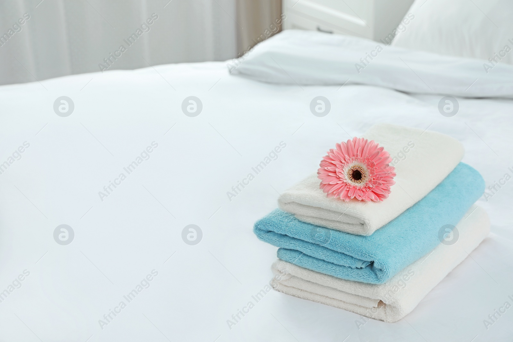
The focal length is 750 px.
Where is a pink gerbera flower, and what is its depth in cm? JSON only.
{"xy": [357, 171], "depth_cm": 100.7}
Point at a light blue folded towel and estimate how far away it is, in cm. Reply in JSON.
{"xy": [382, 240], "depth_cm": 95.7}
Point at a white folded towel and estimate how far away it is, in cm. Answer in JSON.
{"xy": [396, 287], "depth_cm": 94.8}
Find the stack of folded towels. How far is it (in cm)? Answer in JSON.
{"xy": [381, 230], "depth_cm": 97.8}
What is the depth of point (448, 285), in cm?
103.0
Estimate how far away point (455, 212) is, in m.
1.054
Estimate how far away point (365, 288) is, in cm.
96.0
